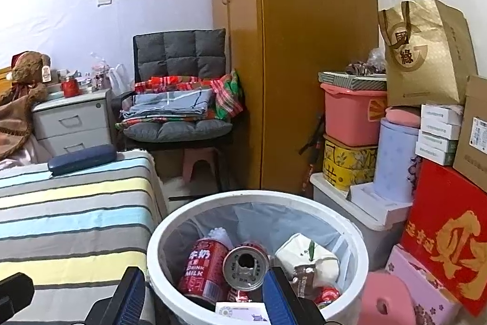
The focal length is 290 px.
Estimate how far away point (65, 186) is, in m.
0.468
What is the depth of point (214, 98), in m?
1.125
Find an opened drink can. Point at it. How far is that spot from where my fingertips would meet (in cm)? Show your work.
Where the fingertips would meet: pixel (203, 282), depth ~ 12.9 cm
Opened drink can: pixel (245, 267), depth ~ 28.7 cm
Forward = object depth - fingertip depth = 28.7 - 12.9 = 15.8 cm
Right of the fingertips ~ 4.5 cm
Down from the fingertips ~ 2.9 cm
Straight-line distance = sqrt(forward**2 + right**2 + down**2) = sqrt(15.8**2 + 4.5**2 + 2.9**2) = 16.7 cm
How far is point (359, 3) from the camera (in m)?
0.799
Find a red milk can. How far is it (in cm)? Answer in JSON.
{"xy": [202, 269], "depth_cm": 30.5}
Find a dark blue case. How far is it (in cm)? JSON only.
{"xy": [81, 159], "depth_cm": 52.9}
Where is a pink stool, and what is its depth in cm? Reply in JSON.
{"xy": [386, 309], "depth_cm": 57.3}
